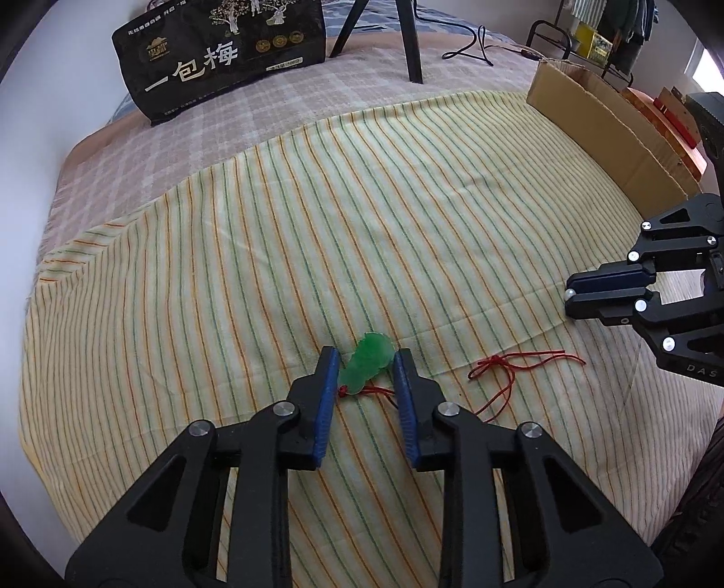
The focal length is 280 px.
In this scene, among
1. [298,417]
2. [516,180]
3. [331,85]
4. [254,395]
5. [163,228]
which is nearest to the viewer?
[298,417]

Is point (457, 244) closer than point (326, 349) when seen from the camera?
No

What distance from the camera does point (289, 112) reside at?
7.91 inches

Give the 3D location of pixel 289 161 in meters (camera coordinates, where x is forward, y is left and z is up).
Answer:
(0.172, 0.050, 0.085)

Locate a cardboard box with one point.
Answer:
(602, 131)

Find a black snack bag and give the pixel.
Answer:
(222, 59)

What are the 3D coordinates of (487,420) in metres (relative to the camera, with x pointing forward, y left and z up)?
(0.109, -0.057, -0.062)

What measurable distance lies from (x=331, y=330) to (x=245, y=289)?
0.049 m

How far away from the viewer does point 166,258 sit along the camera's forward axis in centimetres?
13.8

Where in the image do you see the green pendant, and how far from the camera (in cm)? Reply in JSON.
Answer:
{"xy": [368, 364], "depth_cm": 11.9}

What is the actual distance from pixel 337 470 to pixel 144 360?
115 millimetres

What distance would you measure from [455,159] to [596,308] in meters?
0.135

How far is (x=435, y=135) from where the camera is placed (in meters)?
0.187

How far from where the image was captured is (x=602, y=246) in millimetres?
151

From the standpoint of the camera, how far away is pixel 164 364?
0.113 m

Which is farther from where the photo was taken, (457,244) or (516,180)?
(516,180)

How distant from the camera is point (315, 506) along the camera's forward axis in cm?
9.2

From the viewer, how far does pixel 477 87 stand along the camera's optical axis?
0.237 meters

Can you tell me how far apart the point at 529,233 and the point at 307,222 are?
5.35 inches

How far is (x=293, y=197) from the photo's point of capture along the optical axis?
0.515 feet
